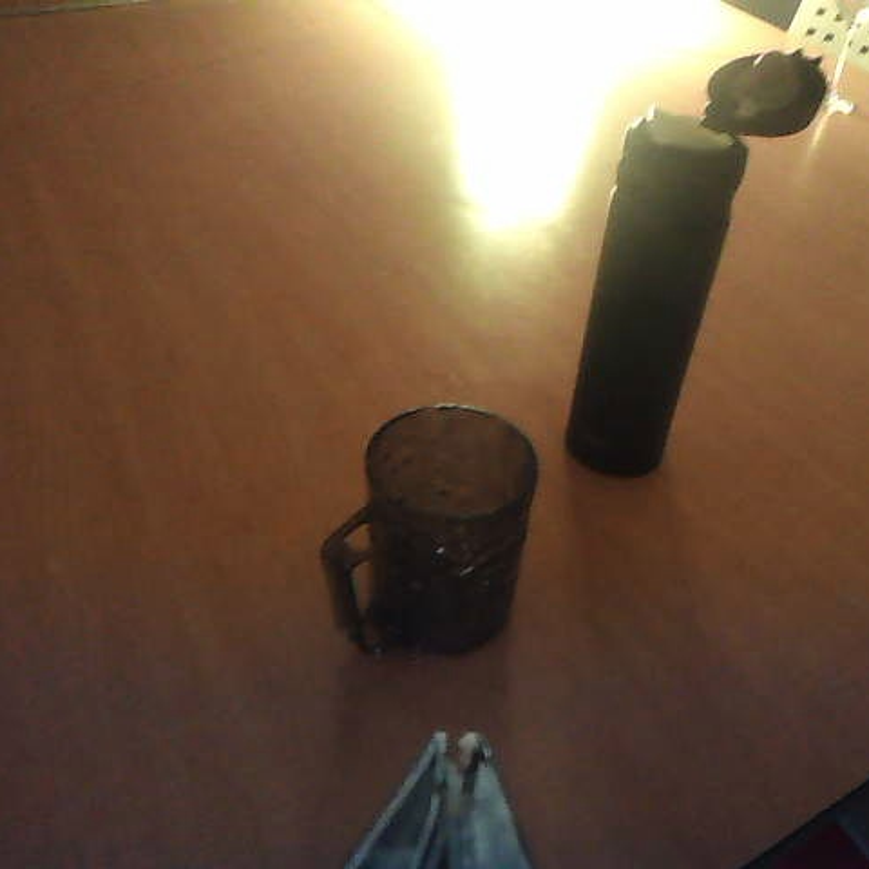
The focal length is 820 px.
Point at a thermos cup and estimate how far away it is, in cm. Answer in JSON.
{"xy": [649, 299], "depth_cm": 44.9}
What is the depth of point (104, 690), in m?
0.374
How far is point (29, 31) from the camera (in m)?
1.064
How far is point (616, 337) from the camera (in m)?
0.471
